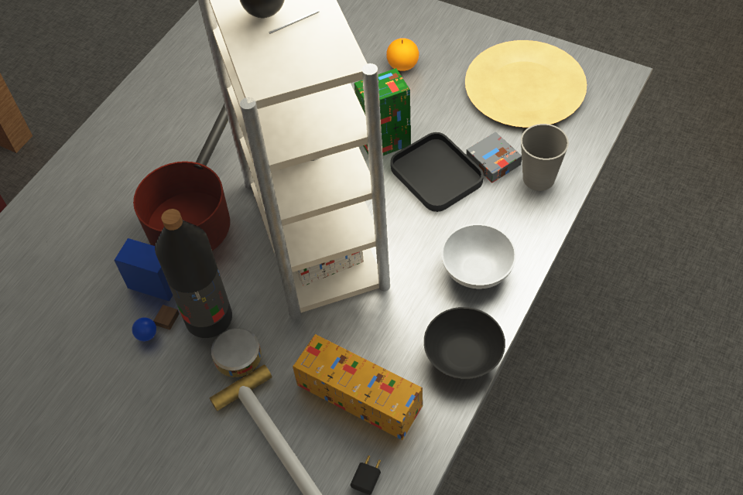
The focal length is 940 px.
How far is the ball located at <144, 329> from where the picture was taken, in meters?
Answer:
1.68
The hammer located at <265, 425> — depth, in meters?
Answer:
1.58
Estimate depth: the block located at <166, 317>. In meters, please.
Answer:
1.72
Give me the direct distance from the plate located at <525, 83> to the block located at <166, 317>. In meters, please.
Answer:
0.91
